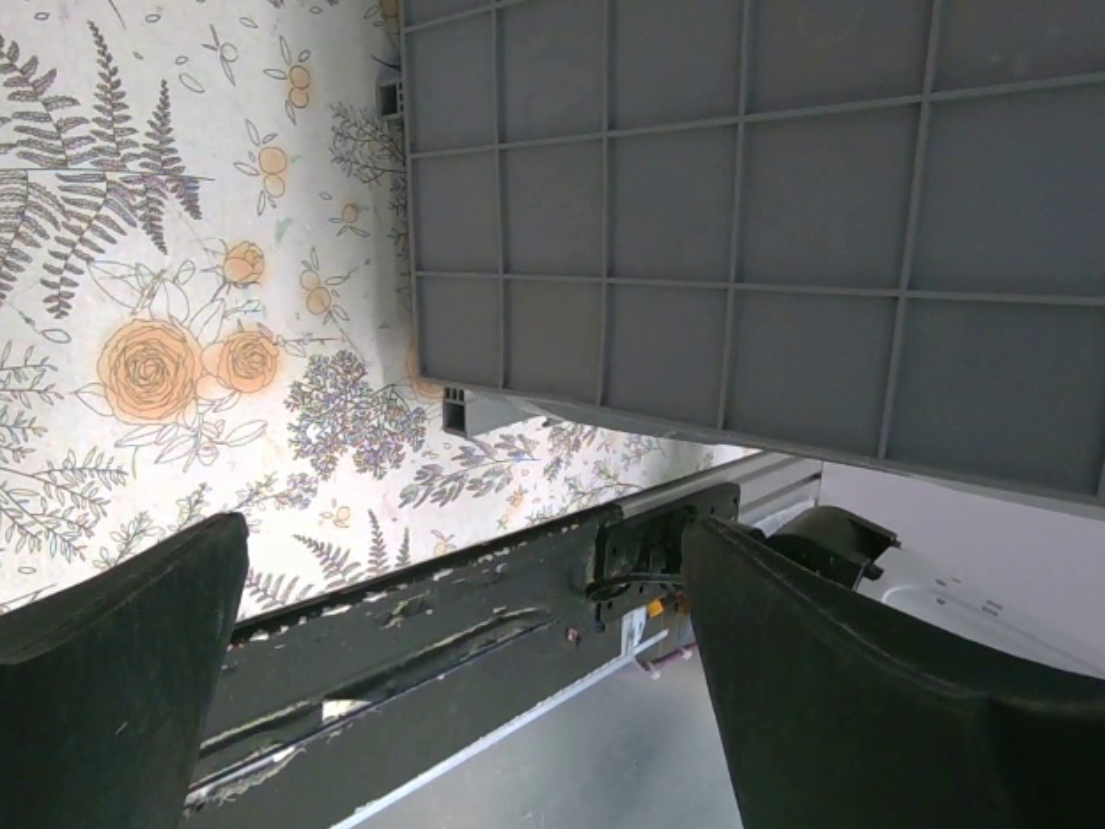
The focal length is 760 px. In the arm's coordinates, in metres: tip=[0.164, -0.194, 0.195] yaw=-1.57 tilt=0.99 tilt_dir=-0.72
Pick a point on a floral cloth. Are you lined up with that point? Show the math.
Floral cloth: pixel (68, 349)
Spot straight below the gripper: (103, 412)
Offset right in the picture ≈ -0.011 m
Offset up in the picture ≈ 0.024 m
Picture right, in the arm's axes = (cos(yaw), sin(yaw)) = (cos(-1.57), sin(-1.57)) = (0.001, -1.000)
Picture up, in the arm's axes = (-sin(yaw), cos(yaw)) = (1.000, 0.001)
Move = offset right * picture right + offset up * picture up = -0.011 * (0.001, -1.000) + 0.024 * (1.000, 0.001) = (0.024, 0.011) m
Target = tip + move = (0.164, -0.194) + (0.024, 0.011) = (0.188, -0.183) m
Length of the move = sqrt(0.024^2 + 0.011^2) = 0.026 m
Lined up (within 0.02 m)? 0.026 >= 0.02, so no
